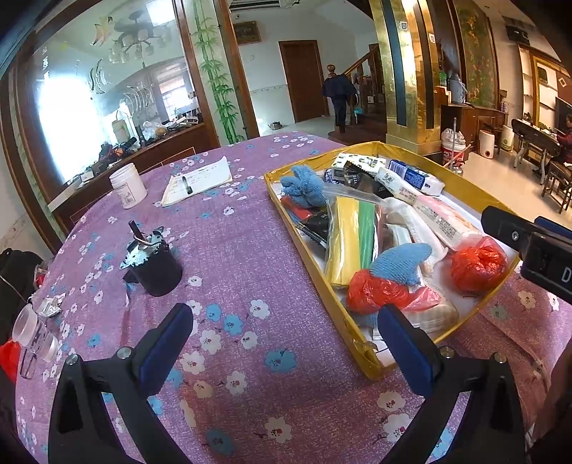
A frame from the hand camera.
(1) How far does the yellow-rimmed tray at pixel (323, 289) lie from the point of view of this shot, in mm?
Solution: Approximately 165 mm
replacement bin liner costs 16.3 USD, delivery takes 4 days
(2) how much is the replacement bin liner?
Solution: 16.3 USD
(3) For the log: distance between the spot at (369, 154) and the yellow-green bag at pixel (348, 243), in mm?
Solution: Approximately 267 mm
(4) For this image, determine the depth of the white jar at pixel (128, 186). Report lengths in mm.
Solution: Approximately 463 mm
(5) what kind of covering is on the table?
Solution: purple floral tablecloth
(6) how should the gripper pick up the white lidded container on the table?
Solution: Grip it around the sides with light force and keep it upright in case it's not sealed.
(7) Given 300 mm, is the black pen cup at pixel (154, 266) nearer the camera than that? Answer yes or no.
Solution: Yes
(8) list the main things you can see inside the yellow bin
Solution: plastic-wrapped packs, red bags, blue fabric bundles, boxes
